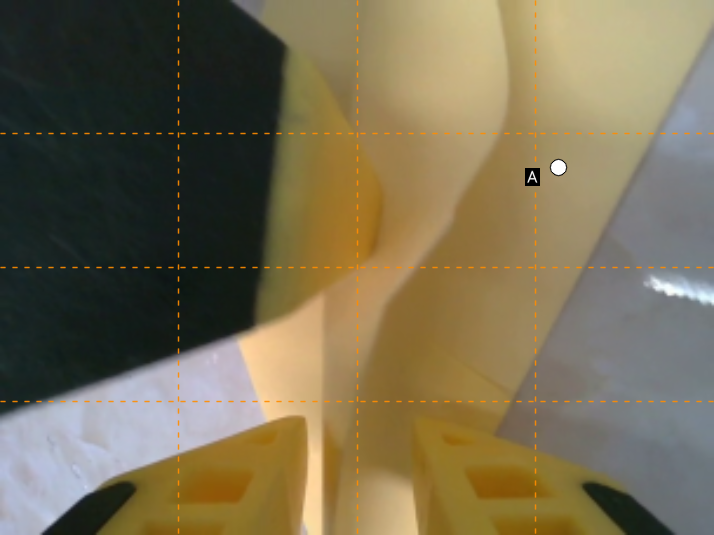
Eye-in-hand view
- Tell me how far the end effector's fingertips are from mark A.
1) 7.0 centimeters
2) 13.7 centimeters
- 1) 7.0 centimeters
